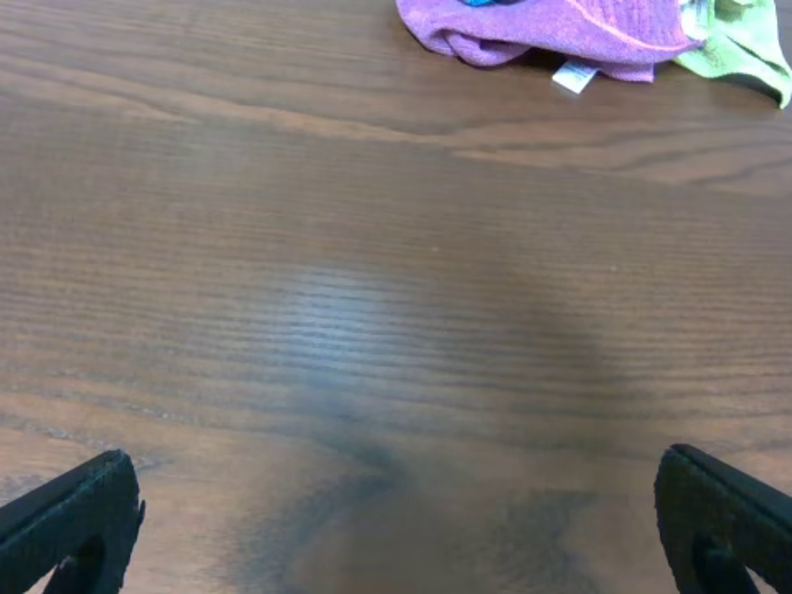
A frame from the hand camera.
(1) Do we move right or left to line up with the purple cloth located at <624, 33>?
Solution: right
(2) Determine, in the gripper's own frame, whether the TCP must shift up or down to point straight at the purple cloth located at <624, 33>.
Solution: up
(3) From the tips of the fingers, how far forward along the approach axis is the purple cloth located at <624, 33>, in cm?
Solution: 29.2 centimetres
